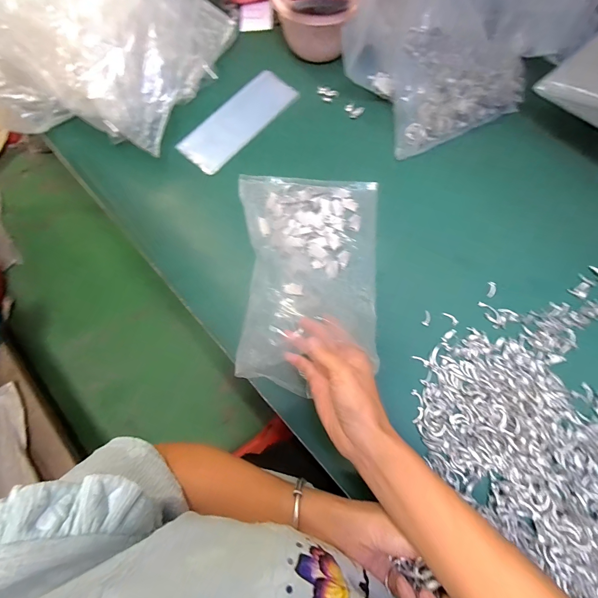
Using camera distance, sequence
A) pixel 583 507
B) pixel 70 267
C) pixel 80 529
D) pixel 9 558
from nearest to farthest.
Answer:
pixel 9 558, pixel 80 529, pixel 583 507, pixel 70 267

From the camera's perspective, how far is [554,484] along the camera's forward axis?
1.138ft

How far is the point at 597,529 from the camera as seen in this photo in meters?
0.33

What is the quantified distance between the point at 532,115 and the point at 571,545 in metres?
0.57

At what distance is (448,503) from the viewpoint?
0.23m

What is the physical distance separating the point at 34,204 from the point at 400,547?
1.57 meters

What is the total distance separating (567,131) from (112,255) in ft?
4.16

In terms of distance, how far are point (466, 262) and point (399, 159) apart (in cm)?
17.4

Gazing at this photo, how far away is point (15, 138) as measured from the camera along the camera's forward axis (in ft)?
4.22

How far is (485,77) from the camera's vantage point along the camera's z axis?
0.45m

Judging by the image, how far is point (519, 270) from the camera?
0.42 m

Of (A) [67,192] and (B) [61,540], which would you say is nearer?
(B) [61,540]

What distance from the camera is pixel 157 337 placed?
44.56 inches

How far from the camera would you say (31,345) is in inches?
43.53

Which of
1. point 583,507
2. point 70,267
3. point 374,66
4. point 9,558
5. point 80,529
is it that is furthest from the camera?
point 70,267

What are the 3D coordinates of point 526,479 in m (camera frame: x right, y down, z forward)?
(0.244, 0.194, 0.344)

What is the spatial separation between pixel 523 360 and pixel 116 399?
1.14 meters

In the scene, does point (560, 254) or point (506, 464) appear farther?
point (560, 254)

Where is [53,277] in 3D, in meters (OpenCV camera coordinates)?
(-0.898, -0.079, 1.175)

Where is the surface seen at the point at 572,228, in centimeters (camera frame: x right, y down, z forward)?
(36.3, -9.4, 42.7)

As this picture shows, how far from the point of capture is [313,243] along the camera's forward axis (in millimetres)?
432

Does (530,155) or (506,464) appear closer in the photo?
(506,464)

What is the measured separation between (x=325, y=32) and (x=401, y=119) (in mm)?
176
